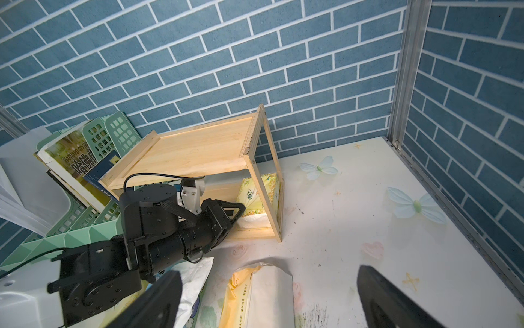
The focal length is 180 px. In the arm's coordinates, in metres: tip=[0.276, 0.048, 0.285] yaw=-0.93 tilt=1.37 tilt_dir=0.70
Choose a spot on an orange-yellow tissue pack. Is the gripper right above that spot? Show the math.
Orange-yellow tissue pack: pixel (261, 295)
Spot straight below the gripper: below the picture
Gap right in the picture ~ -0.072 m
Gap up in the picture ~ 0.077 m
Picture right, in the arm's axes = (cos(yaw), sin(yaw)) = (cos(-0.93), sin(-0.93)) = (0.598, -0.802)
Picture up, in the arm's axes = (-sin(yaw), cos(yaw)) = (0.802, 0.598)
Move = gap right * picture right + gap up * picture up = -0.072 * (0.598, -0.802) + 0.077 * (0.802, 0.598) = (0.019, 0.104) m
New position = tip + move = (0.276, 0.048) + (0.019, 0.104) = (0.295, 0.152) m
Distance to move = sqrt(0.019**2 + 0.104**2) = 0.106 m
Lined up (within 0.02 m)? 0.106 >= 0.02, so no
